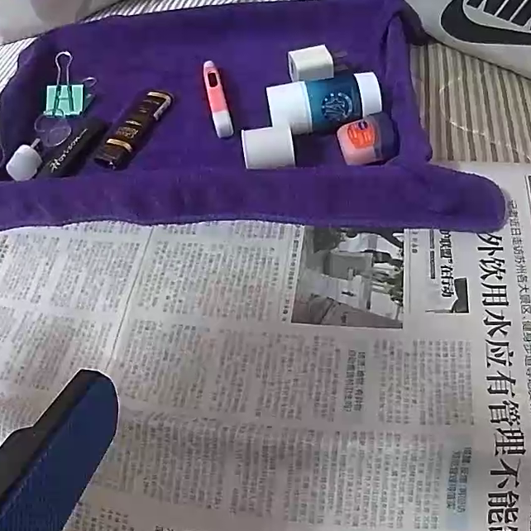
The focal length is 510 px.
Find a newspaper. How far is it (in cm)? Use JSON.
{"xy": [332, 528], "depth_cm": 20.3}
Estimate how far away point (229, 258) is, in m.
0.300
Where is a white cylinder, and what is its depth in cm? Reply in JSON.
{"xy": [267, 147], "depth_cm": 31.4}
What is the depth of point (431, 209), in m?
0.296
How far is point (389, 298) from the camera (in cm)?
27.9
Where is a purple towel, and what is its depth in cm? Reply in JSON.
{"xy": [184, 177], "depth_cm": 28.8}
